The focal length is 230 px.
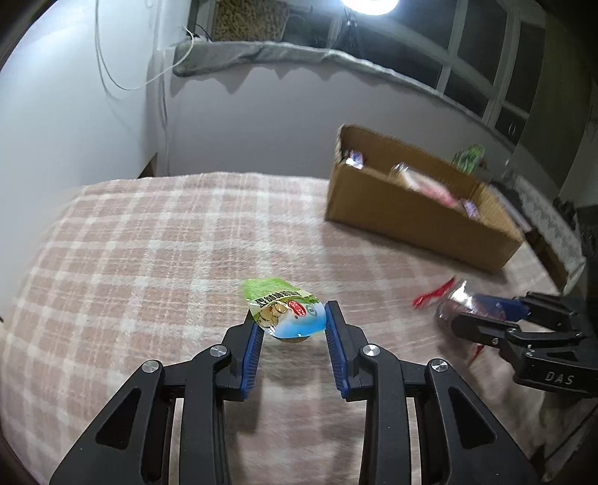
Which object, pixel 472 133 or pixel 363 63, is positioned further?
pixel 472 133

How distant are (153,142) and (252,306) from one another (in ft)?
2.155

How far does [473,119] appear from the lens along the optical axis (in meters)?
0.616

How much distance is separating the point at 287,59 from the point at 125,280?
2.011ft

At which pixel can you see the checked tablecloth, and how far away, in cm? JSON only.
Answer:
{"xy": [149, 261], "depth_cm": 16.0}

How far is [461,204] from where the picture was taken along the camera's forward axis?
0.278 meters

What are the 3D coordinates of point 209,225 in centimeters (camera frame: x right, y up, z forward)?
(-7.8, 2.1, 19.9)

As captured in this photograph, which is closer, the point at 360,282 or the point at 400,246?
the point at 360,282

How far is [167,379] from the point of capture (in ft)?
0.210

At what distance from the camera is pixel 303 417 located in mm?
104

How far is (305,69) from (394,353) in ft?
2.152

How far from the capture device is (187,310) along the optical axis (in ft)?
0.458

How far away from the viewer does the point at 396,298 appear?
17.6 centimetres

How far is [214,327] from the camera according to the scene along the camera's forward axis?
0.446 ft

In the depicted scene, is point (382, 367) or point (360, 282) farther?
point (360, 282)

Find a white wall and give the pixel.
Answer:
[75,111]

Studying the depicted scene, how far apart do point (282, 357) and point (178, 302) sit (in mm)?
79

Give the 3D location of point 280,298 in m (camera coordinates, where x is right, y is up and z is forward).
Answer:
(-0.007, -0.024, 0.109)

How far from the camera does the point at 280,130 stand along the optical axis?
0.611 meters
